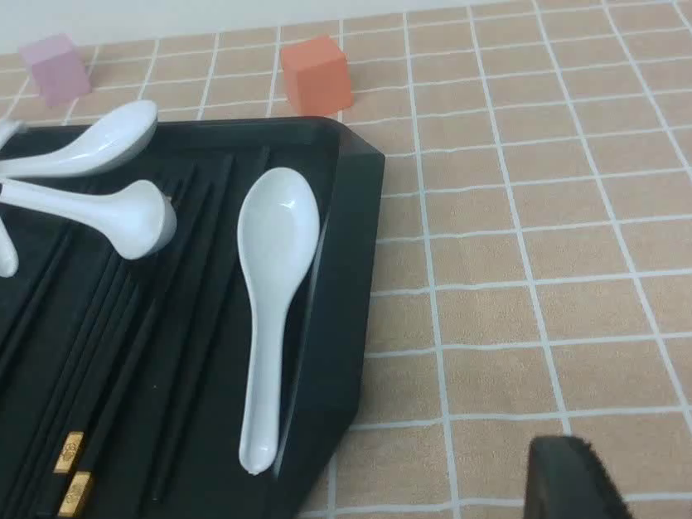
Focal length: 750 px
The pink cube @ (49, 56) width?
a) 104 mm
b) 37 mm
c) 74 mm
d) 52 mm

b)

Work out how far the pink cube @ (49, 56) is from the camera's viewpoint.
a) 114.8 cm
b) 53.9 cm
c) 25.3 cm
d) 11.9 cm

b)

